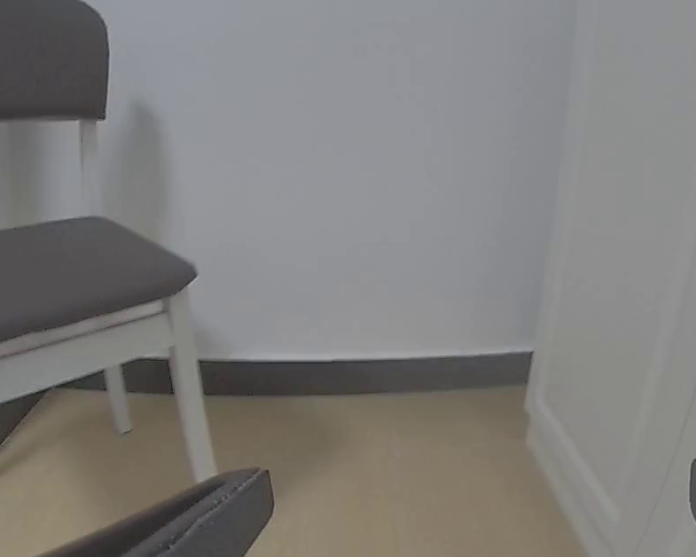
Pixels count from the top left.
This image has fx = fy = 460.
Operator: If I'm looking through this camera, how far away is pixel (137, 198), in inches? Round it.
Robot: I'd estimate 36 in.
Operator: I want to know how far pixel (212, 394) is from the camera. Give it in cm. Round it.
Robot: I'd estimate 105 cm.
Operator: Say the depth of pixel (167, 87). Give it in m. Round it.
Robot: I'd say 0.83 m.
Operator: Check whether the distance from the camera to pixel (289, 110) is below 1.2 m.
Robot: Yep
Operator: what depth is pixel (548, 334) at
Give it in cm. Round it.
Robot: Depth: 72 cm.
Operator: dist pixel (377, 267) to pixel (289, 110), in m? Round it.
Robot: 0.35 m
